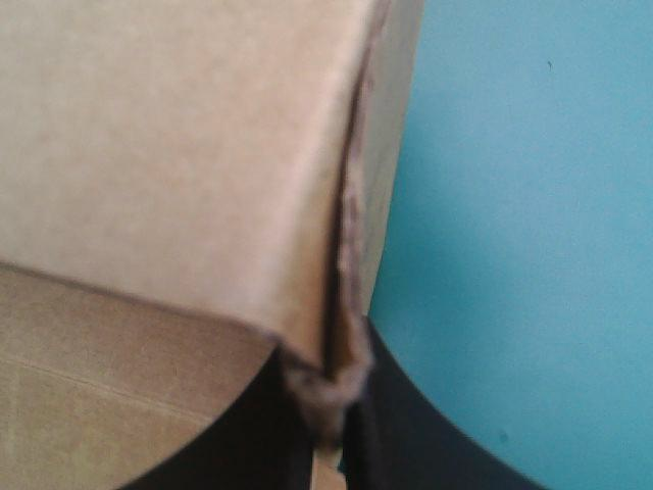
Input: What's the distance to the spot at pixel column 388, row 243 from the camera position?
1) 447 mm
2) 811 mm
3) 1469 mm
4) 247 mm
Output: 4
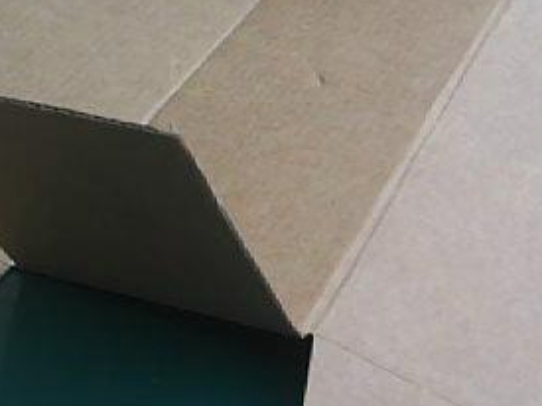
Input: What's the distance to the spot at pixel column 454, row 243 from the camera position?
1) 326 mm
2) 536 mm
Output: 1
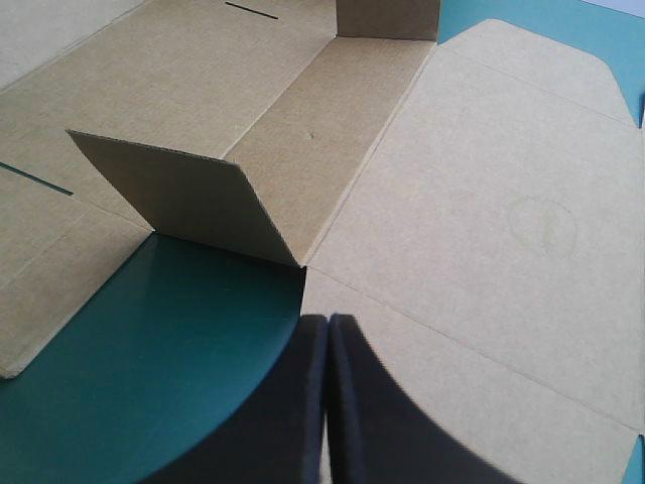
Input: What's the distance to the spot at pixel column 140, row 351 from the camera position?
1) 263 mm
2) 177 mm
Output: 1
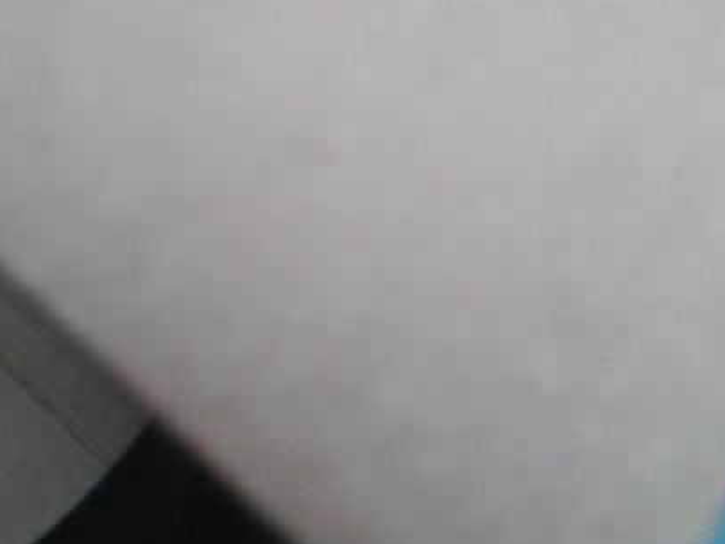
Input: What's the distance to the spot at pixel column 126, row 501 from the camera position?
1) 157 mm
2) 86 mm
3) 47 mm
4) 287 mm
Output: 2
